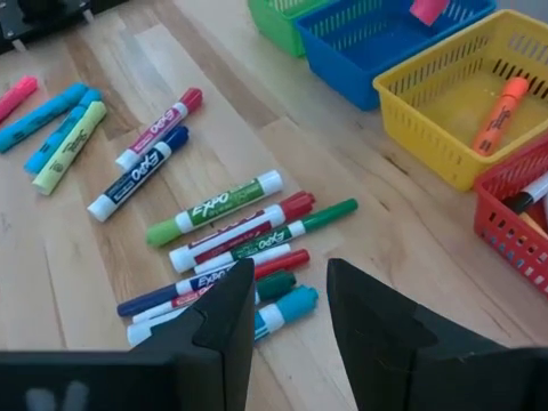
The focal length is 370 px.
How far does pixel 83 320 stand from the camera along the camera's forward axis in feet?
0.901

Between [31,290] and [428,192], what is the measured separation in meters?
0.335

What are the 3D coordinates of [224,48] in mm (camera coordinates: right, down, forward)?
(-62, -194, 456)

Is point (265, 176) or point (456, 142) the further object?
point (265, 176)

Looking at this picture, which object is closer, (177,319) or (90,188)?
(177,319)

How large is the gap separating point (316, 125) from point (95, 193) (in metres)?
0.223

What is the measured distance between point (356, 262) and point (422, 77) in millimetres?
174

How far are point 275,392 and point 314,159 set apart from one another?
0.640ft

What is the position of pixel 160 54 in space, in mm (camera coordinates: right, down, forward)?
(-146, -193, 467)

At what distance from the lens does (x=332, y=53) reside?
13.12 inches

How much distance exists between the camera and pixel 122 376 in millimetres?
35

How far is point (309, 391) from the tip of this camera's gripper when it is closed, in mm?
158

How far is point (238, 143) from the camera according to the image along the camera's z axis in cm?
36.2

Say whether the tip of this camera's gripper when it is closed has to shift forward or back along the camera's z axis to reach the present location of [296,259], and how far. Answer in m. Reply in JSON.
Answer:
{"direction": "forward", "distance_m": 0.165}

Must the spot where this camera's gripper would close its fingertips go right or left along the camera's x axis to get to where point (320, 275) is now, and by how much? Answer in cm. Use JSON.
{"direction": "right", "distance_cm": 2.9}

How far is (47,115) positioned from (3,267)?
0.185m

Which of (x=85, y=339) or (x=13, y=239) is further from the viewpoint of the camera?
(x=13, y=239)

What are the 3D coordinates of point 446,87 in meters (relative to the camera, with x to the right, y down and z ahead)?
(0.161, -0.110, 0.352)

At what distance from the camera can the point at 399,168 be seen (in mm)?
323

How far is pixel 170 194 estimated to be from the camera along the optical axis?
33.5 centimetres

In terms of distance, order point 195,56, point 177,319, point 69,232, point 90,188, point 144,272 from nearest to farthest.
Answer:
point 177,319, point 144,272, point 69,232, point 90,188, point 195,56

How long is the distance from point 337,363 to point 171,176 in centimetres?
21.7

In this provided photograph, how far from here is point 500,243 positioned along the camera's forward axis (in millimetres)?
256

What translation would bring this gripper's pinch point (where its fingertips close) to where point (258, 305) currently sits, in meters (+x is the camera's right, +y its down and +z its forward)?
(-0.017, 0.053, 0.157)

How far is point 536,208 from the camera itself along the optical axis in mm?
279

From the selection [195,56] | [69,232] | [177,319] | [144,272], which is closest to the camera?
[177,319]

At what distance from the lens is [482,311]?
0.818ft
